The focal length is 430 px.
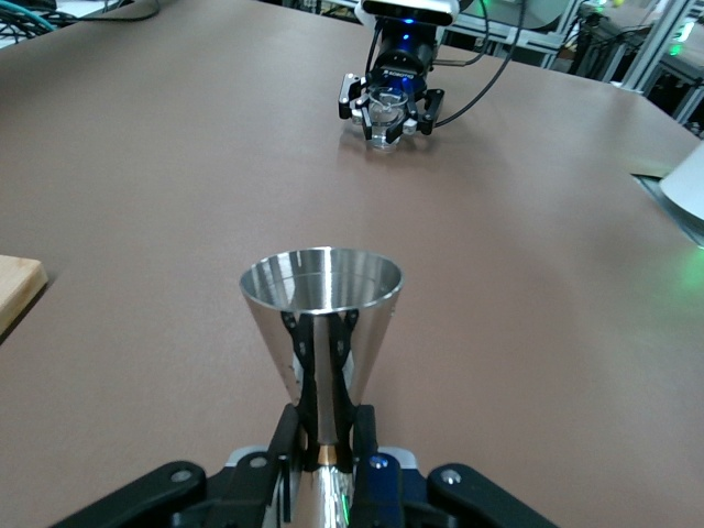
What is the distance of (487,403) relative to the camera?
0.970 feet

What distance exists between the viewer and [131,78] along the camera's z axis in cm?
59.2

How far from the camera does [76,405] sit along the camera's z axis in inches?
9.51

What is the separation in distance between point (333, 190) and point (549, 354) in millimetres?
268

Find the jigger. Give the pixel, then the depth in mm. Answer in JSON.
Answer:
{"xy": [321, 319], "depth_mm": 107}

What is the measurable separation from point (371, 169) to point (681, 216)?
0.44 m

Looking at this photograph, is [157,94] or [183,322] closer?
[183,322]

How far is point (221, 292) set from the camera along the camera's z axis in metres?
0.33

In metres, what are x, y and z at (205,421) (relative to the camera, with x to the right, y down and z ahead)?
(-0.088, 0.090, 0.249)

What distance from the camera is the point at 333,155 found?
20.80 inches

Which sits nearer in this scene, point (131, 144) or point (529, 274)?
point (529, 274)

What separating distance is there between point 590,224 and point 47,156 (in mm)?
601

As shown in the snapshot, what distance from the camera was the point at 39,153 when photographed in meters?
0.42

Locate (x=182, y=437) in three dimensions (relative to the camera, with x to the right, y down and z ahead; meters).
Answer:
(-0.098, 0.095, 0.240)

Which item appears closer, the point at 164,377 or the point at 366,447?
the point at 366,447

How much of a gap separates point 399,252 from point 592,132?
1.986 feet

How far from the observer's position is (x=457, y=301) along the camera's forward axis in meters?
0.37

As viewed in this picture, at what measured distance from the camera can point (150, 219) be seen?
37.4cm
